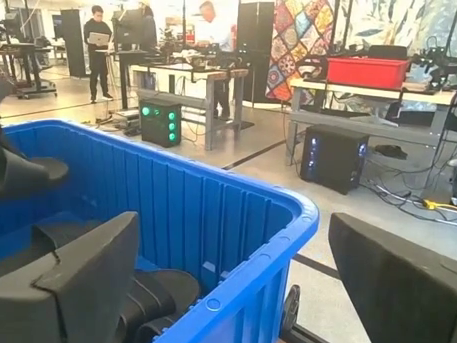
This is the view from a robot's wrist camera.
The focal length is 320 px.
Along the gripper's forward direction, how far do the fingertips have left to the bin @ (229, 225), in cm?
Approximately 25.0cm.
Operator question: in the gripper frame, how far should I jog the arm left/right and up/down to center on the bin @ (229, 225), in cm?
Right: 1.9cm, then down: 13.4cm.
